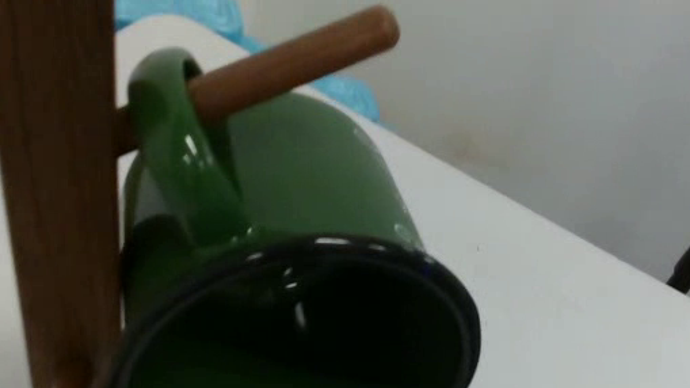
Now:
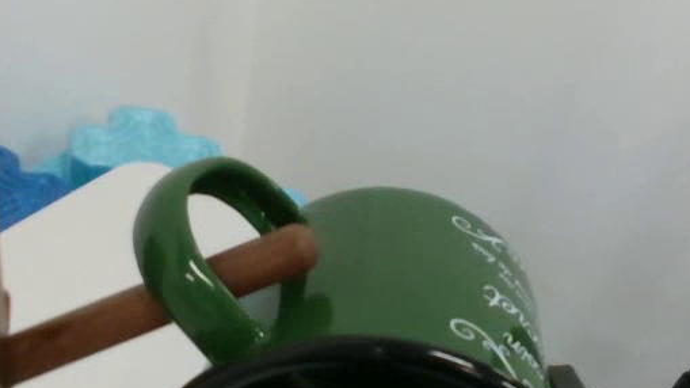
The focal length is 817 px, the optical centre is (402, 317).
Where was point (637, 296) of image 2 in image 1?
[650, 172]
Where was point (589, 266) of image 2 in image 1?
[603, 141]
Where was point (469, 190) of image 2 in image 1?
[487, 60]
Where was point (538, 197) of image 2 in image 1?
[557, 68]
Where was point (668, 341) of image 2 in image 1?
[677, 218]
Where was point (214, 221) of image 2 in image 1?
hidden
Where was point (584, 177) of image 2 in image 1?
[605, 47]
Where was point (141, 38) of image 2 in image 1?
out of view
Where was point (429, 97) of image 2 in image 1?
out of view
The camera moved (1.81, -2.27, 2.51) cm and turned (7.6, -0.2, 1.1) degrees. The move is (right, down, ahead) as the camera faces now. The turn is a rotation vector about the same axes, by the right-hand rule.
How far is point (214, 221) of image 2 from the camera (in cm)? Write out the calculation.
Same point in image 1: hidden, so can't triangulate
Depth ≈ 61.1 cm
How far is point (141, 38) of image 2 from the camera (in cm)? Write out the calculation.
Same point in image 1: out of view, so can't triangulate
Depth ≈ 81.6 cm
